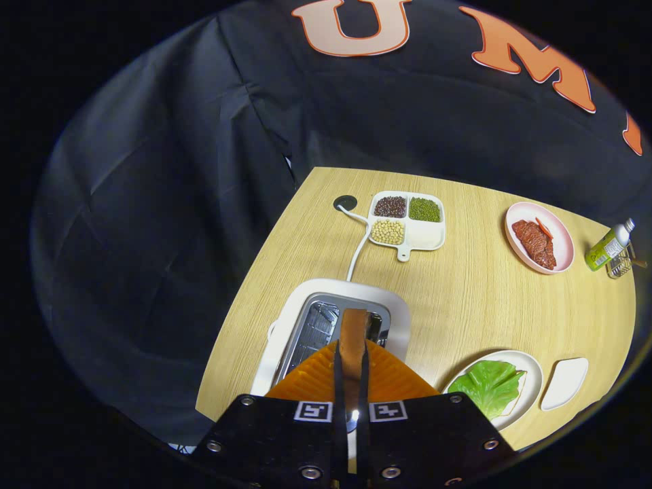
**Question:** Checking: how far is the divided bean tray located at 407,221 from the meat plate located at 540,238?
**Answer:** 32.2 centimeters

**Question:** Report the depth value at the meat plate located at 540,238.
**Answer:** 31.9 centimeters

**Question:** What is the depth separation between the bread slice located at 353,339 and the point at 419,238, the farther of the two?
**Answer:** 29.6 centimeters

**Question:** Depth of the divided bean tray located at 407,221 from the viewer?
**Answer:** 44.7 centimeters

